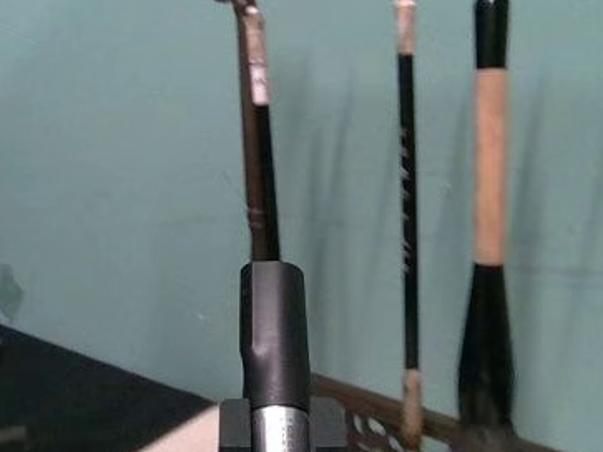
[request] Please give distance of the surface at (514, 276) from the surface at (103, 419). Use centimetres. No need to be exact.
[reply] approximately 35 centimetres
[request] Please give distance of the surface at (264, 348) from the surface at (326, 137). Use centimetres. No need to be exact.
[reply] approximately 31 centimetres
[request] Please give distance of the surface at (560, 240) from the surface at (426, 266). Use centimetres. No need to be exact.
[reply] approximately 9 centimetres
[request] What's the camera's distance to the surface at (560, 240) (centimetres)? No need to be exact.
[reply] approximately 39 centimetres
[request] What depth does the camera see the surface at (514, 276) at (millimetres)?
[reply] approximately 405 millimetres
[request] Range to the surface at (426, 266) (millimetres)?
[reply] approximately 435 millimetres
